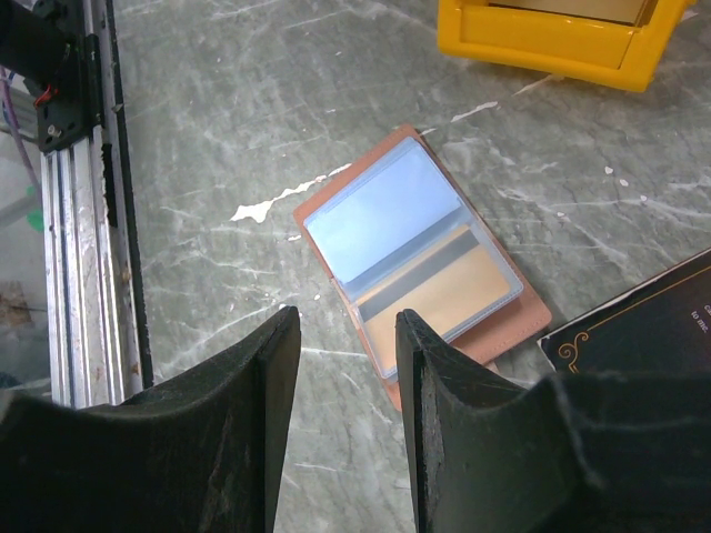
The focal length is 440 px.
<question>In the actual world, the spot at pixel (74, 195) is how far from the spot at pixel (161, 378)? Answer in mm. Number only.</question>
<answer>218</answer>
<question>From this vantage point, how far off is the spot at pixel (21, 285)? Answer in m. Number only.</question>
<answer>0.463</answer>
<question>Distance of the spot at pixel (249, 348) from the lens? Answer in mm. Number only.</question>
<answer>107</answer>
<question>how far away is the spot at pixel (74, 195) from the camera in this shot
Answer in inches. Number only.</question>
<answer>17.0</answer>
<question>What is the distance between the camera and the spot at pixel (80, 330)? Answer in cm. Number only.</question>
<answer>39.8</answer>
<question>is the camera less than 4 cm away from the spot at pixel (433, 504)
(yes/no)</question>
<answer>No</answer>
